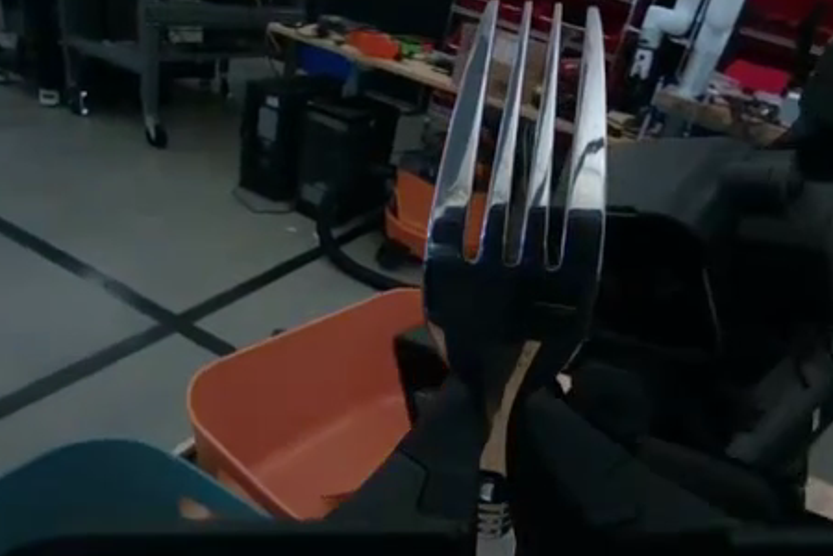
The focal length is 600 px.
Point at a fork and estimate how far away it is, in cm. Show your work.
Location: (509, 299)
Opposite edges: (424, 259), (599, 279)
Size in the image = √((599 - 424)² + (279 - 259)²) = 176 px
Physical size ≈ 2.6 cm
Depth = focal length × physical size / size in the image = 600 × 2.6 / 176 = 8.9 cm
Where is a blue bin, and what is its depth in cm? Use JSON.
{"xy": [102, 486], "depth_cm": 35.6}
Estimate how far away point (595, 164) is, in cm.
9.2
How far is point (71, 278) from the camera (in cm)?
210.1
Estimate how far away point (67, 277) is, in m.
2.106
